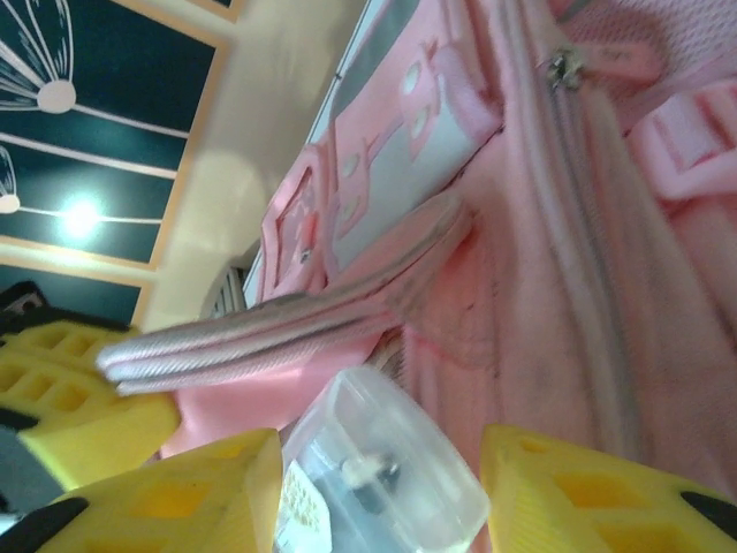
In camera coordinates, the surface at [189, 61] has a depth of 0.494 m.
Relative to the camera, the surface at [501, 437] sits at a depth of 0.082 m.
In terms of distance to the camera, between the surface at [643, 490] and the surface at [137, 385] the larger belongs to the surface at [137, 385].
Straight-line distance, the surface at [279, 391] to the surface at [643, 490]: 0.103 m.
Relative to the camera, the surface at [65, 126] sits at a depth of 0.495 m.
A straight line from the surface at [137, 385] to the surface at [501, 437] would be 0.101 m long.
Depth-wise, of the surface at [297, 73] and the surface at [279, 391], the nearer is the surface at [279, 391].
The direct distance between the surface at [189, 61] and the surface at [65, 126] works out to 0.154 m.
